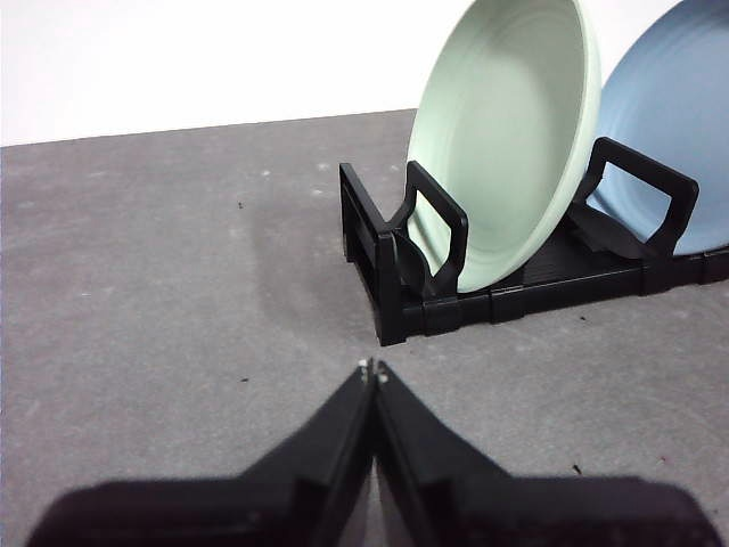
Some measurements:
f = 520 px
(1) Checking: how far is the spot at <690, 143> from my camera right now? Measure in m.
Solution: 0.389 m
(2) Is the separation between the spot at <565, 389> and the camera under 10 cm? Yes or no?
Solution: no
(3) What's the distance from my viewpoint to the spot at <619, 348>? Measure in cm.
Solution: 31.6 cm
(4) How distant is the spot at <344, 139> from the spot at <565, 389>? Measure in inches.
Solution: 17.8 in
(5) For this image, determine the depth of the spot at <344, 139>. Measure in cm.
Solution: 64.9 cm
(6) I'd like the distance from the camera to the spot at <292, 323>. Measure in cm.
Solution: 34.4 cm
